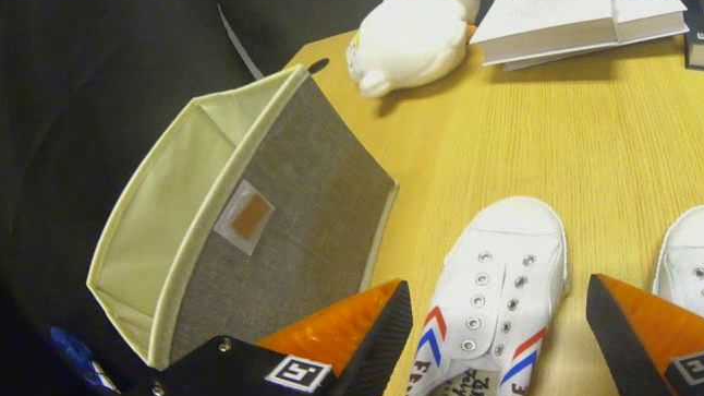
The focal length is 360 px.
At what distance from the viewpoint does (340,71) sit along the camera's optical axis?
0.645 m

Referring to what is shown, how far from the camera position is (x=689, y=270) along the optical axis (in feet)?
0.439

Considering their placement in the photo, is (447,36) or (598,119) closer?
(598,119)

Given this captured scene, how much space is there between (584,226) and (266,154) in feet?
0.793

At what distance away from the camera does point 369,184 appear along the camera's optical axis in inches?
12.93

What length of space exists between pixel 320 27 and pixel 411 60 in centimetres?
58.1

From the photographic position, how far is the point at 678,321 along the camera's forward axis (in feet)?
0.243

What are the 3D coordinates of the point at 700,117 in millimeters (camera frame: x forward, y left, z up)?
(206, -316, 78)

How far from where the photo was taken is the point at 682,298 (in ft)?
0.421

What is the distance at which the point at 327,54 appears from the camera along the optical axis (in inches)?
29.39

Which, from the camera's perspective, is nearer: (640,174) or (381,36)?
(640,174)

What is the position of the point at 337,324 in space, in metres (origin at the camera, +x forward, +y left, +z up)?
(0.122, 0.009, -0.051)

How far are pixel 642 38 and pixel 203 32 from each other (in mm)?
1089

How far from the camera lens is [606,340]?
0.100m

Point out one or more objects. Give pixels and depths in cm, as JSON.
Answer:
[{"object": "rounded white plush toy", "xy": [408, 42], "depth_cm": 39.9}, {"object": "table", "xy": [662, 144], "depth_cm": 22.3}, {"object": "storage box", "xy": [226, 230], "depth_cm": 20.8}]

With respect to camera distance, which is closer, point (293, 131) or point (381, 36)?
point (293, 131)

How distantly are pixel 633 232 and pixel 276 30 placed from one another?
1.030 m

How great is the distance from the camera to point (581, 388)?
176 mm
